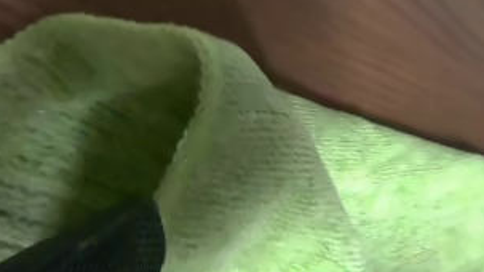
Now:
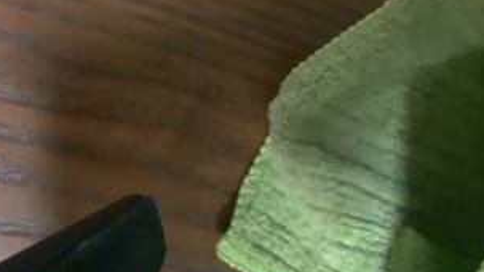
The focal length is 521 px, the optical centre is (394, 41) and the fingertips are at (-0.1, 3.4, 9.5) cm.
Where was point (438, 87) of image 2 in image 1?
[120, 122]
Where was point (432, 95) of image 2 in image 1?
[111, 130]
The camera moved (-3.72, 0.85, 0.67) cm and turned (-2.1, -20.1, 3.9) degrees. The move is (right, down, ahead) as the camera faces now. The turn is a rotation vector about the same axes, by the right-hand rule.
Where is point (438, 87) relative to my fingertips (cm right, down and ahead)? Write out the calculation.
Match in image 1: (120, 122)
Lens distortion: small
Corrected for the turn = (120, 122) rotated by (2.1, 20.1, -3.9) degrees = (329, 105)
Parallax in x = 329 - 438 = -109 px
Pixels from centre = 329 - 394 = -65 px
Depth = (focal length × move right - pixels from centre × move ahead) / parallax = (521 × (-3.72) - (-65) × 0.67) / (-109) = (-1938.12 - (-43.55)) / (-109) = -1894.57 / (-109) = 17.4 cm
Right of the camera = (x - centre x) × depth / focal length = (438 - 394) × 17.4 / 521 = 1.5 cm
Down from the camera = (y - centre y) × depth / focal length = (87 - 41) × 17.4 / 521 = 1.5 cm
Offset = (right, down, depth) - fingertips = (1.5, 1.5, 17.4) - (-0.1, 3.4, 9.5) = (1.6, -1.9, 7.9) cm
If I closed now, would that point be between the fingertips? no
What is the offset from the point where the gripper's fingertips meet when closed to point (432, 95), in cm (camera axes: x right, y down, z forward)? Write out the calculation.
Match in image 1: (111, 130)
Lens distortion: small
Corrected for the turn = (111, 130) rotated by (2.1, 20.1, -3.9) degrees = (323, 113)
Parallax in x = 323 - 432 = -109 px
Pixels from centre = 323 - 394 = -71 px
Depth = (focal length × move right - pixels from centre × move ahead) / parallax = (521 × (-3.72) - (-71) × 0.67) / (-109) = (-1938.12 - (-47.57)) / (-109) = -1890.55 / (-109) = 17.3 cm
Right of the camera = (x - centre x) × depth / focal length = (432 - 394) × 17.3 / 521 = 1.3 cm
Down from the camera = (y - centre y) × depth / focal length = (95 - 41) × 17.3 / 521 = 1.8 cm
Offset = (right, down, depth) - fingertips = (1.3, 1.8, 17.3) - (-0.1, 3.4, 9.5) = (1.4, -1.6, 7.8) cm
If I closed now, would that point be between the fingertips? no
